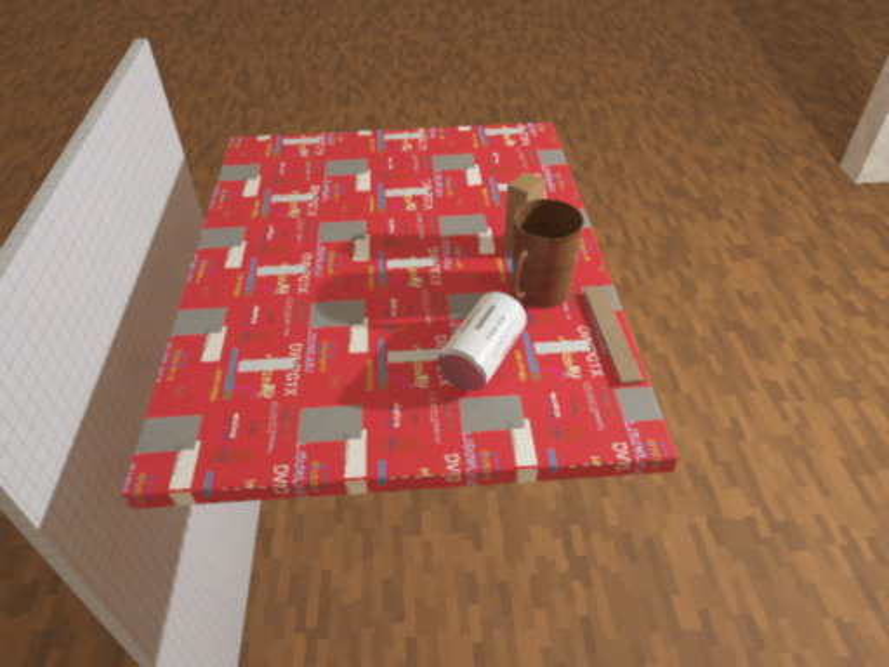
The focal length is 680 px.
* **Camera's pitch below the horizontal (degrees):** 45
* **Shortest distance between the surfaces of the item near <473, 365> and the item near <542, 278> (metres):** 0.02
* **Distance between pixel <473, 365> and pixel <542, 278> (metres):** 0.18
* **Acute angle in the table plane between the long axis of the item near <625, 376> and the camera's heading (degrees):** 6
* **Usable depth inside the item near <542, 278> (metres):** 0.12
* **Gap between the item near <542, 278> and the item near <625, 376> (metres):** 0.02
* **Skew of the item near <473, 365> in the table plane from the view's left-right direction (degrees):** 61
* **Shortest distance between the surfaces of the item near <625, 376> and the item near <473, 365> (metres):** 0.10
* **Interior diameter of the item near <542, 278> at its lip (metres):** 0.09
